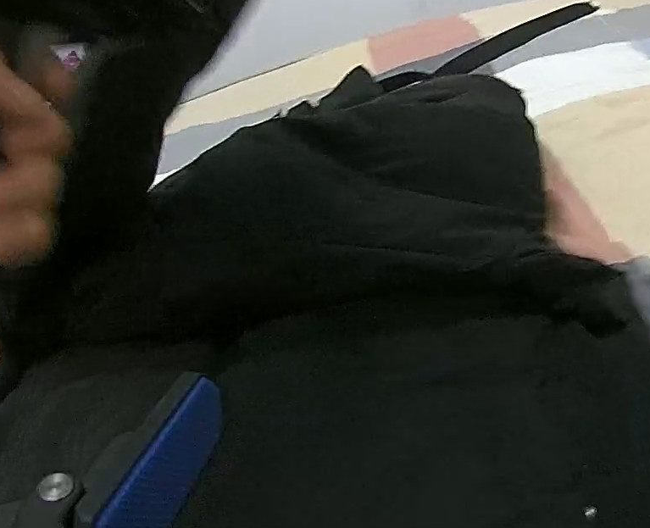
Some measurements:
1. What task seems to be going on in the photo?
Handling or folding dark fabric
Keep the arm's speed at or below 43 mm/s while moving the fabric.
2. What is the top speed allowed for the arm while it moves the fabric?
43 mm/s
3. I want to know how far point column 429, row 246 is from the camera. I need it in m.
Approx. 0.294 m
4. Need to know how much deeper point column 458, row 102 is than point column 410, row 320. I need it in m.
Approx. 0.050 m
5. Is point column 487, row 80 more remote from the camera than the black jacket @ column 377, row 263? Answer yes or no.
Yes
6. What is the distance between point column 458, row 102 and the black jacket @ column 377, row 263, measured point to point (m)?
Approx. 0.136 m
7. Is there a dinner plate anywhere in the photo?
No, there isn't.
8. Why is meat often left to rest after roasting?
Resting helps the meat hold on to its juices when it is sliced.
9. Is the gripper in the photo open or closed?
It can't be told for sure, because only one blue-padded jaw is clearly visible.
